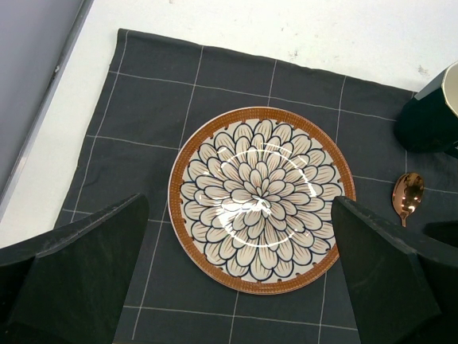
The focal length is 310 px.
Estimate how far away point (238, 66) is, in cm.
41.2
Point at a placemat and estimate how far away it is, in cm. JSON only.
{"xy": [167, 85], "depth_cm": 39.3}
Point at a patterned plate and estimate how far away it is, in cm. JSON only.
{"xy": [257, 178], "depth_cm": 36.7}
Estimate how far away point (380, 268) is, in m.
0.095
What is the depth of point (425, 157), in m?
0.409
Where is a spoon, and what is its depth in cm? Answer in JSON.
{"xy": [409, 189], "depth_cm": 37.3}
